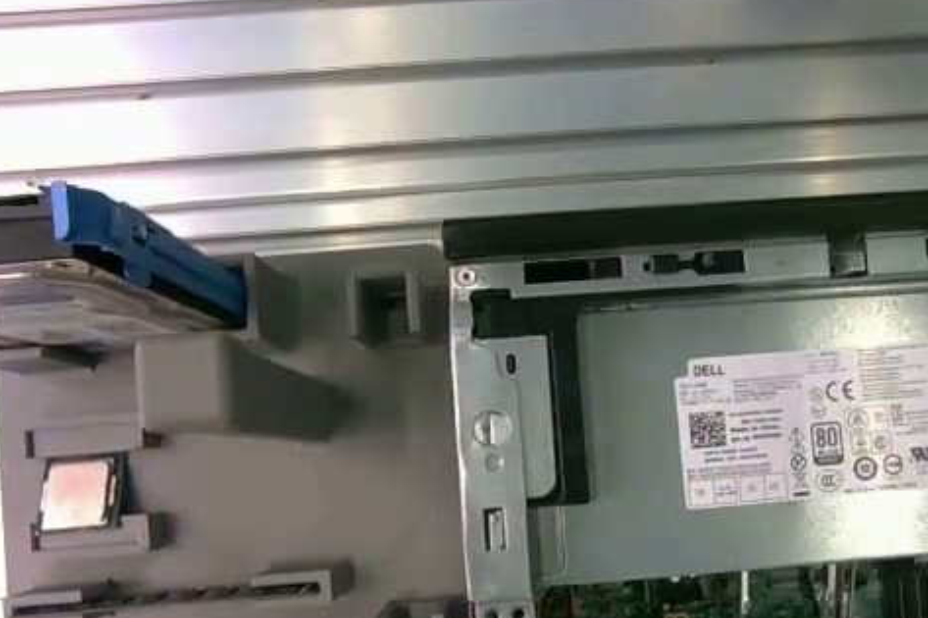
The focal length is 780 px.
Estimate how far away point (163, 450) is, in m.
0.365
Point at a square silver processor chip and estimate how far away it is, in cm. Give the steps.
Pixel: (79, 489)
Edges: (42, 494), (116, 494)
Apparent span = 116 − 42 = 74 px
True span ≈ 3.4 cm
Depth = focal length × true span ÷ apparent span = 780 × 3.4 ÷ 74 = 35.8 cm
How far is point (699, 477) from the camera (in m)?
0.220
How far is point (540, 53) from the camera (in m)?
0.385
